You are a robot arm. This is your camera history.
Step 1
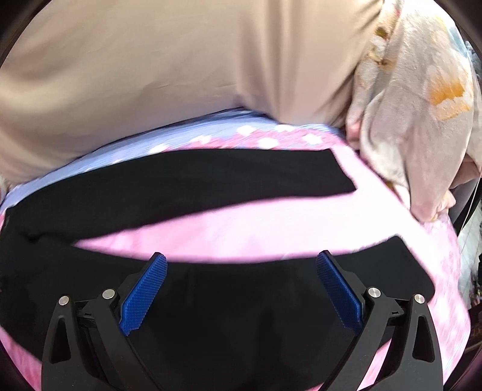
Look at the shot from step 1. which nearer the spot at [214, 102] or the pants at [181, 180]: The pants at [181, 180]
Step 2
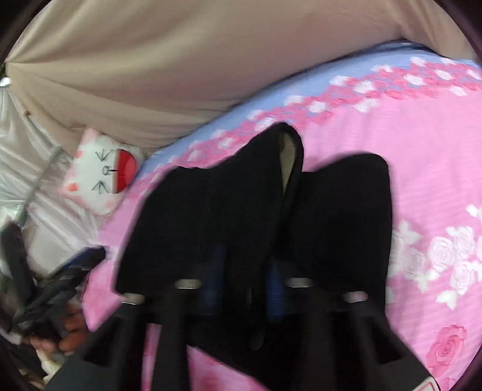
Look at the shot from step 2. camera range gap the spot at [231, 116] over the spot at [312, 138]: 20.4 cm
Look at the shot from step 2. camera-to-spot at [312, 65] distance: 28.2 cm
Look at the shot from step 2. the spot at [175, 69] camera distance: 28.7 cm
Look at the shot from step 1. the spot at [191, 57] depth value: 24.1 cm
